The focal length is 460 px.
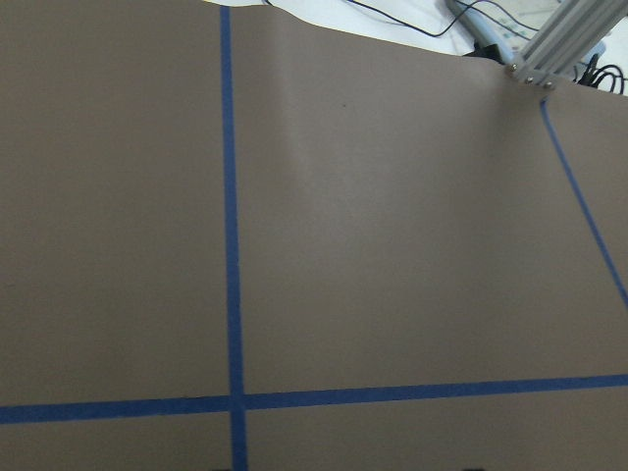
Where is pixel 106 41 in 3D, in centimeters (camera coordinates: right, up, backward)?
(-18.4, 17.4, -40.3)

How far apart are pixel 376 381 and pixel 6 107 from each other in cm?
34.6

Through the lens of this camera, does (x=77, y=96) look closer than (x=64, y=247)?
No

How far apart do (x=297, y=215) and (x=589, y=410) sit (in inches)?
11.62

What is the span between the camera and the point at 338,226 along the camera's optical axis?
390mm

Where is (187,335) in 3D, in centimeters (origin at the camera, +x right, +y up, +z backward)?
(-8.6, -6.6, -30.9)

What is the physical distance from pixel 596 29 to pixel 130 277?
557 mm

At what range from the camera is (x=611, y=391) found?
1.311 ft

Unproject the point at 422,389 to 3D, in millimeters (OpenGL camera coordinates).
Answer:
(81, -114, -345)

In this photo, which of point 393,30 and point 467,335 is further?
point 393,30

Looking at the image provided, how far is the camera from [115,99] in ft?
1.24

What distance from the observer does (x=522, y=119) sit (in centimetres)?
54.8

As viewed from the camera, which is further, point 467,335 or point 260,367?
point 467,335

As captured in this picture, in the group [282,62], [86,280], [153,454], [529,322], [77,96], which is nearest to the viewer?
[153,454]

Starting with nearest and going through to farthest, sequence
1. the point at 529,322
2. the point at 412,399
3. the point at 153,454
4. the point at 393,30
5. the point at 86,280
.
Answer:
the point at 153,454
the point at 86,280
the point at 412,399
the point at 529,322
the point at 393,30

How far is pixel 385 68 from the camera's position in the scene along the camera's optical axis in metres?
0.51

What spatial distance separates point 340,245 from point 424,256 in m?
0.08

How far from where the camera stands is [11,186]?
1.042 ft

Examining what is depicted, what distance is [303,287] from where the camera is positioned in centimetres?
35.3

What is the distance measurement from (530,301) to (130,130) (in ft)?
1.24

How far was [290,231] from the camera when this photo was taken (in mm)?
373

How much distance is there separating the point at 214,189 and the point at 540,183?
356mm

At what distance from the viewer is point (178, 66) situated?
416 millimetres
